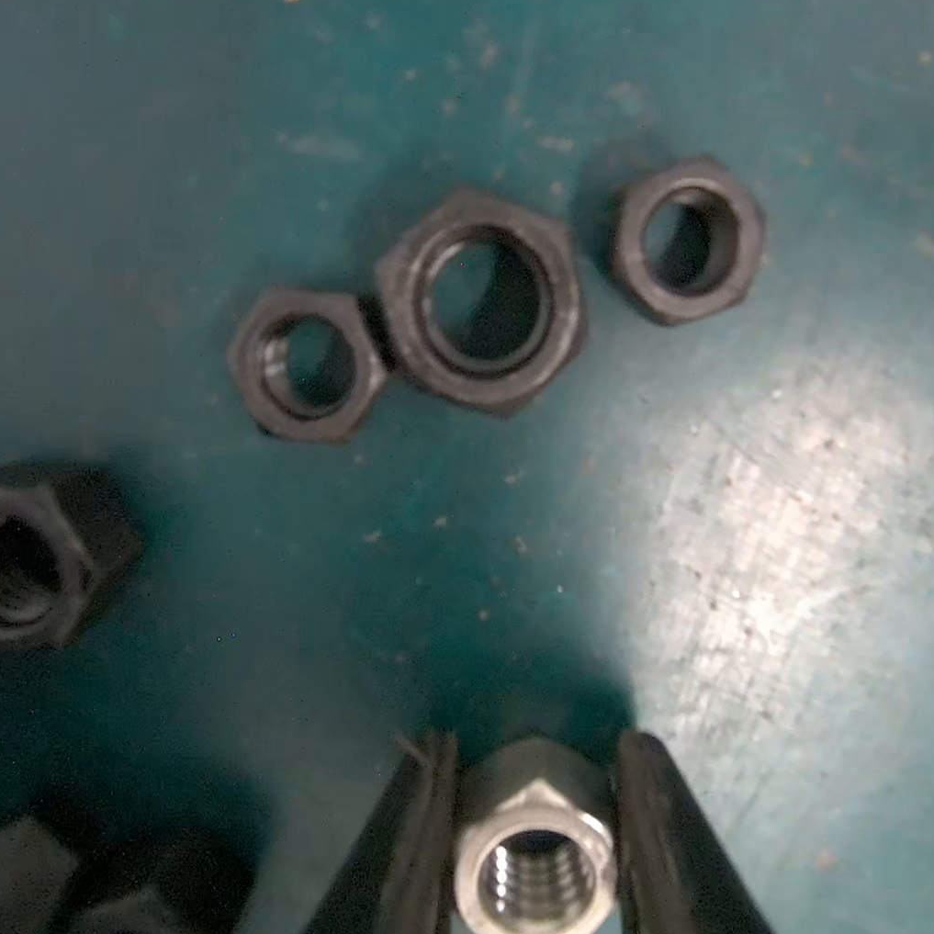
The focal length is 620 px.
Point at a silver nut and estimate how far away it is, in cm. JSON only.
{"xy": [301, 420], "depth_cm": 7.6}
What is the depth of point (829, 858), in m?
0.101
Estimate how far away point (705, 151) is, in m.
0.080
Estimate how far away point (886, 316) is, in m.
0.085
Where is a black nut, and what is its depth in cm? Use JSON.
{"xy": [699, 186], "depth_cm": 7.3}
